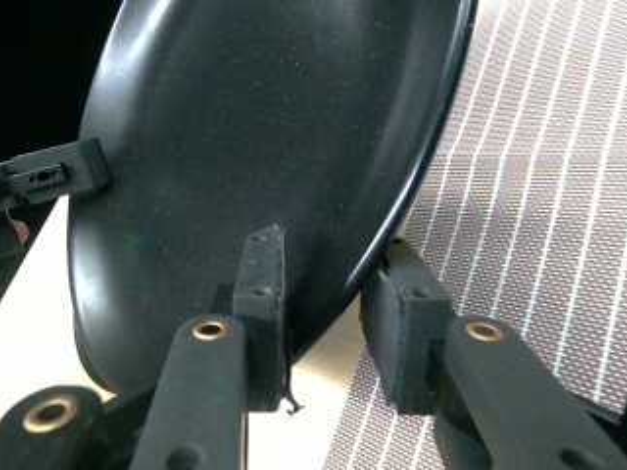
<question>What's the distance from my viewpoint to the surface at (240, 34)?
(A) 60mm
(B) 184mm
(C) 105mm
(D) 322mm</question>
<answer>B</answer>
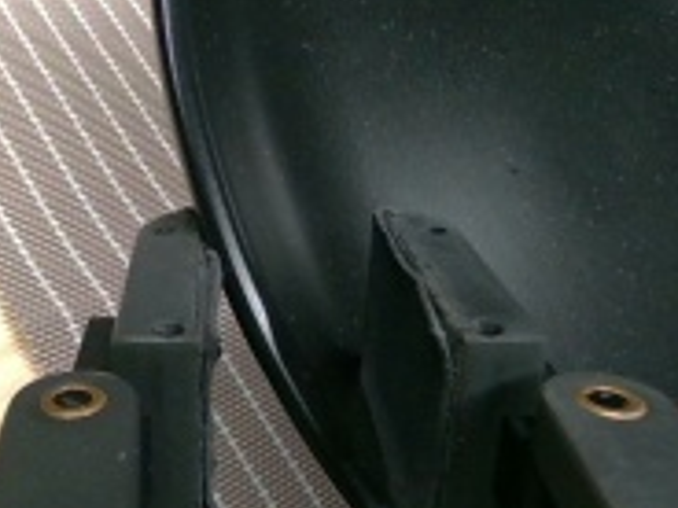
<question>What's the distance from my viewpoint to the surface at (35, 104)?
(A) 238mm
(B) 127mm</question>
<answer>A</answer>
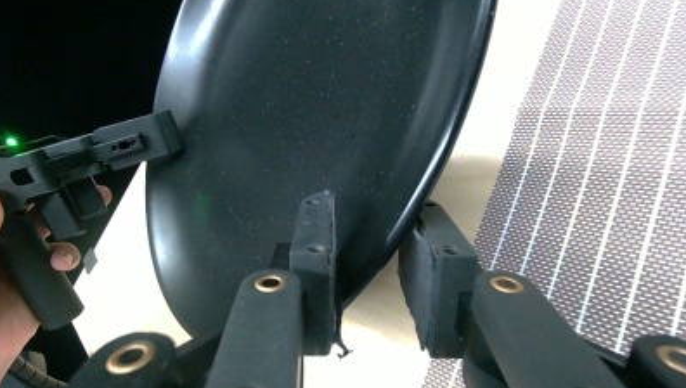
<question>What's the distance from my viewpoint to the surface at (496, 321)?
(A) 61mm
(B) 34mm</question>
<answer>A</answer>
